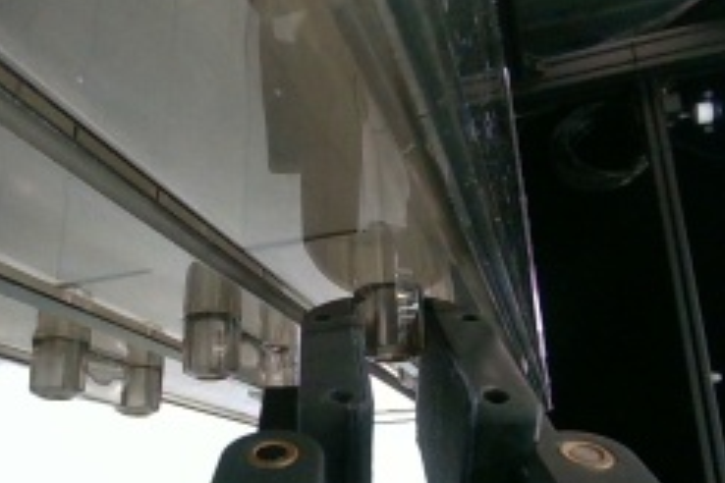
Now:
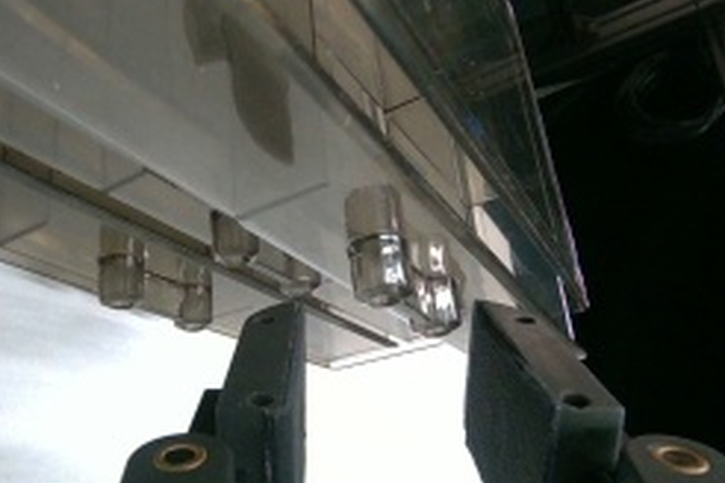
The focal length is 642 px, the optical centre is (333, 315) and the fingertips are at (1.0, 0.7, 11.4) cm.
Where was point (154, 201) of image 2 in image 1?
[115, 296]
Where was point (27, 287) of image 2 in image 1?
out of view
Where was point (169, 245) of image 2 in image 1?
[120, 331]
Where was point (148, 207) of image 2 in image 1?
[104, 300]
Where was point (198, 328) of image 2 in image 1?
[142, 414]
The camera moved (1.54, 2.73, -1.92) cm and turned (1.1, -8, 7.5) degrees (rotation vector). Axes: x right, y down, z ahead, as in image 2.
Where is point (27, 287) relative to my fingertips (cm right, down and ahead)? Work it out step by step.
Same point in image 1: out of view, so can't triangulate
Estimated depth: about 15.6 cm
Right of the camera = (x - centre x) * depth / focal length = (27 - 333) * 15.6 / 642 = -7.4 cm
Down from the camera = (y - centre y) * depth / focal length = (287 - 315) * 15.6 / 642 = -0.7 cm
From the fingertips = (right, down, depth) - fingertips = (-7.4, -0.7, 15.6) - (1.0, 0.7, 11.4) = (-8.4, -1.4, 4.2) cm
Between the fingers? no
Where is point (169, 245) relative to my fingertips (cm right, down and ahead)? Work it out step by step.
Same point in image 1: (120, 331)
Lens distortion: small
With the camera's turn undone = (120, 331) rotated by (-1.1, 8, -7.5) degrees = (220, 364)
Disparity in y = 364 - 245 = 119 px
Pixels from centre = 364 - 315 = 49 px
Depth = (focal length * move down - pixels from centre * move ahead) / disparity = (642 * 2.73 - 49 * (-1.92)) / 119 = (1752.66 - (-94.08)) / 119 = 1846.74 / 119 = 15.5 cm
Right of the camera = (x - centre x) * depth / focal length = (169 - 333) * 15.5 / 642 = -4.0 cm
Down from the camera = (y - centre y) * depth / focal length = (245 - 315) * 15.5 / 642 = -1.7 cm
From the fingertips = (right, down, depth) - fingertips = (-4.0, -1.7, 15.5) - (1.0, 0.7, 11.4) = (-5.0, -2.4, 4.1) cm
Between the fingers? no
